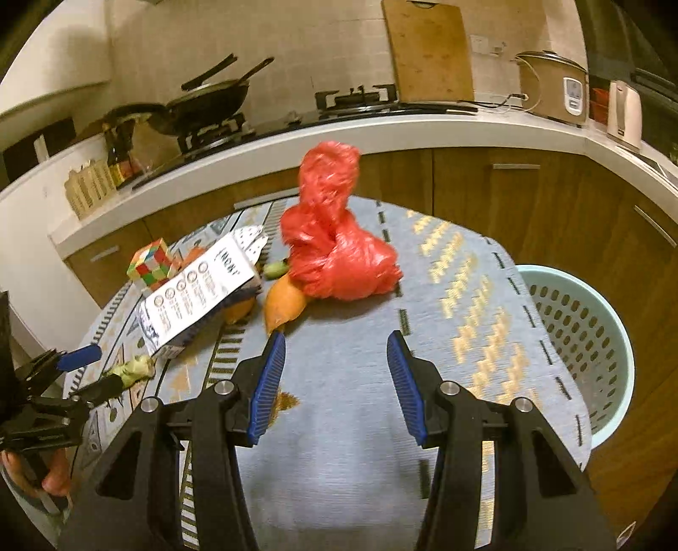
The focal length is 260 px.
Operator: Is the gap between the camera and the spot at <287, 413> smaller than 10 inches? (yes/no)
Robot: Yes
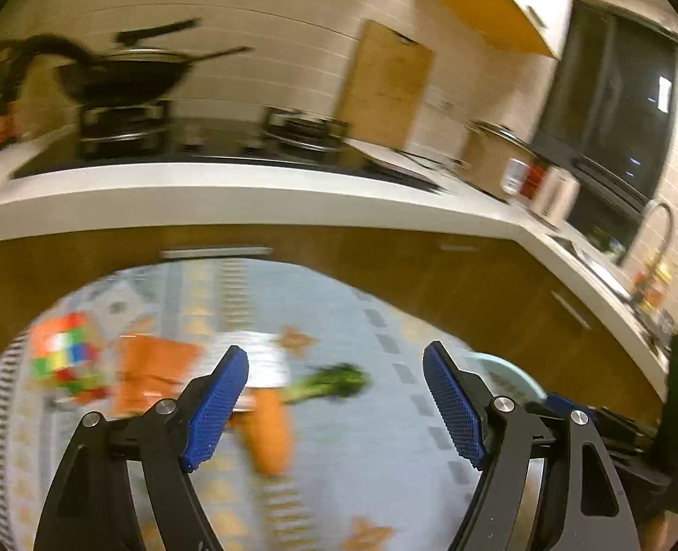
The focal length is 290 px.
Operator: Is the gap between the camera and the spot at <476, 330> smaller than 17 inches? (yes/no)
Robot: No
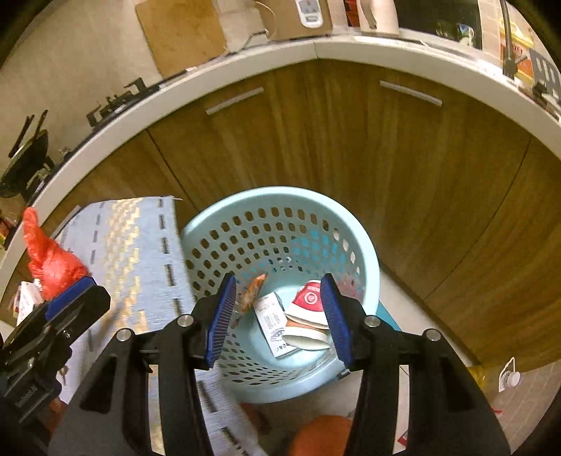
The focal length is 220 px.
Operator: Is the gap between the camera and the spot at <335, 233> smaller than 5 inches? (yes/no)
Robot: No
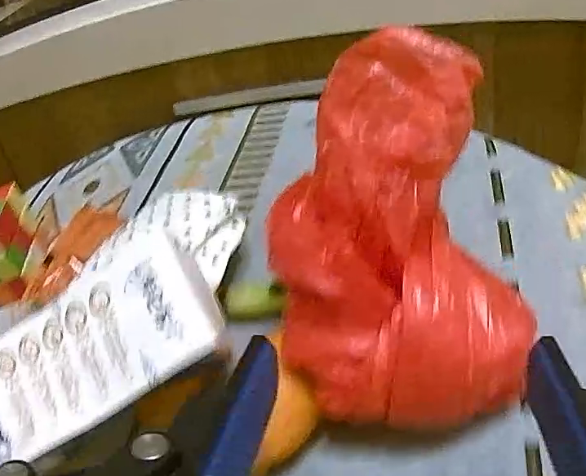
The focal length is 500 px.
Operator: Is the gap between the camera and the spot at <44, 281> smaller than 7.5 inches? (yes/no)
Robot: No
